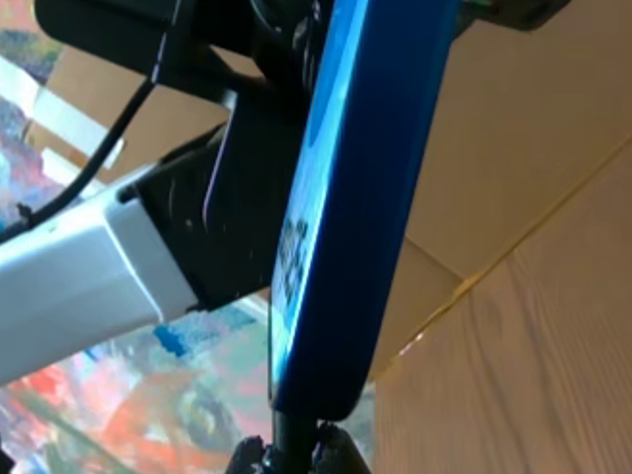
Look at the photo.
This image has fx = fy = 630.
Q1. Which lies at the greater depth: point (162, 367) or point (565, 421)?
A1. It's point (162, 367).

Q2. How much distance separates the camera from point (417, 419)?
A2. I'd estimate 74.0 centimeters.

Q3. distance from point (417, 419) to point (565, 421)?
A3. Approximately 23.7 centimeters.

